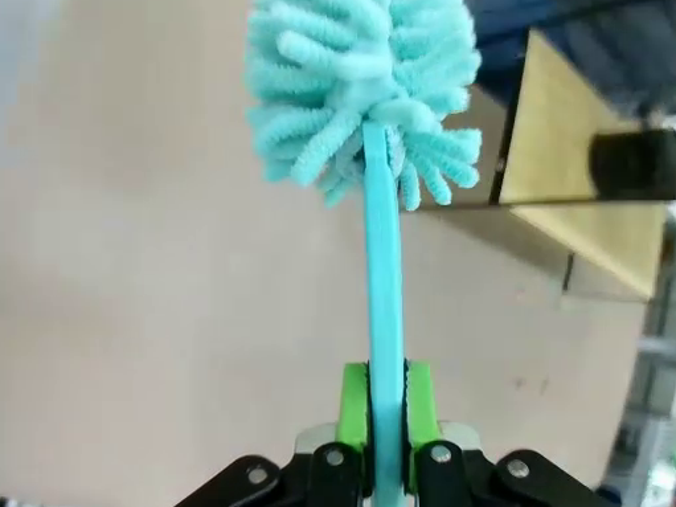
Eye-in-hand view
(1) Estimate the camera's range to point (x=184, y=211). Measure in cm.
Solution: 42.3
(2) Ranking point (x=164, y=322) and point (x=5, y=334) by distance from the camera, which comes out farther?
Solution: point (x=164, y=322)
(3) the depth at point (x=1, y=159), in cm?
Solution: 33.3
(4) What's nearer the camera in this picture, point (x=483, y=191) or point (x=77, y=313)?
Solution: point (x=77, y=313)
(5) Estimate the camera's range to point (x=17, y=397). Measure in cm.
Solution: 34.2
